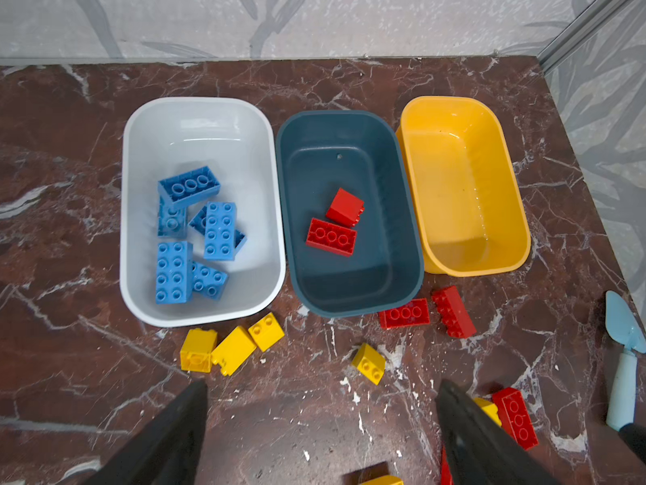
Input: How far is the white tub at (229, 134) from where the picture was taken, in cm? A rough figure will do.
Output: ~37cm
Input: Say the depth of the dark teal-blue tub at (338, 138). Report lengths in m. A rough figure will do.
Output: ~0.40m
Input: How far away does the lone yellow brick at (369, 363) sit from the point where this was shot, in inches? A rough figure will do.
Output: ~13in
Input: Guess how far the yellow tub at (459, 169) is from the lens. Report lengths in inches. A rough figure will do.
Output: ~18in
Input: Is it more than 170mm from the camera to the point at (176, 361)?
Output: yes
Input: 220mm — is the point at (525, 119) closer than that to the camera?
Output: no
